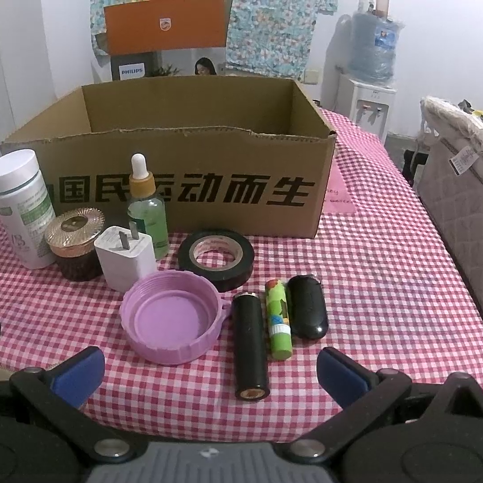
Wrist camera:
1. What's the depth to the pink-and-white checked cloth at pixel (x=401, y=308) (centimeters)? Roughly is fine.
The camera is 26 cm from the pink-and-white checked cloth at pixel (x=401, y=308).
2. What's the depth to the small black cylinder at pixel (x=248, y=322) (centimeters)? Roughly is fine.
The camera is 23 cm from the small black cylinder at pixel (x=248, y=322).
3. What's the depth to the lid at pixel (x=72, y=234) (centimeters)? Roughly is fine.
The camera is 27 cm from the lid at pixel (x=72, y=234).
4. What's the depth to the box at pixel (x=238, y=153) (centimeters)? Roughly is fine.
The camera is 26 cm from the box at pixel (x=238, y=153).
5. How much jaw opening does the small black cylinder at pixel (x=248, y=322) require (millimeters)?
Something like 22 mm.
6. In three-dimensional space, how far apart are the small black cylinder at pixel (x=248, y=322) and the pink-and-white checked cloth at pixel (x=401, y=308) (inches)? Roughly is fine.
The distance is about 6 in.
